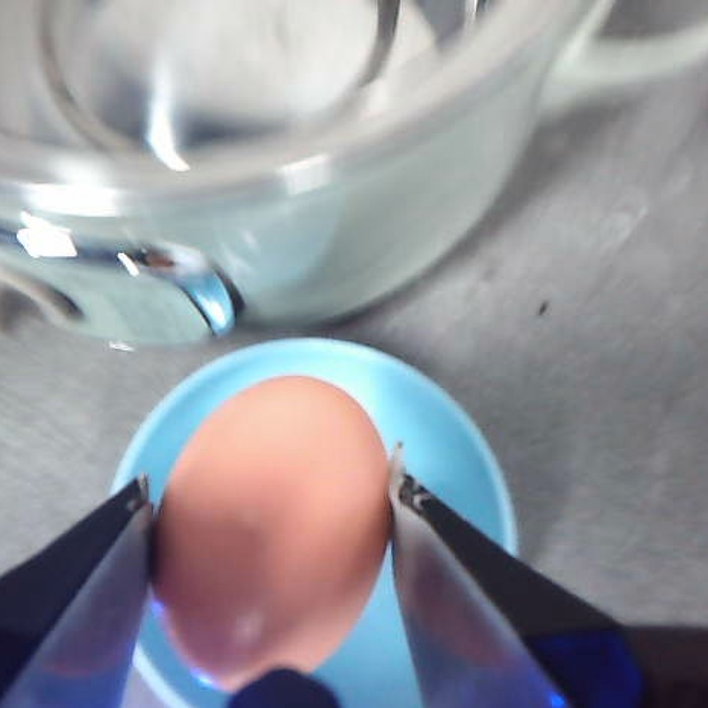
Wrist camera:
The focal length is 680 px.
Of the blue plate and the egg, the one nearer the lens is the egg.
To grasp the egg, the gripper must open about 1.6 inches.
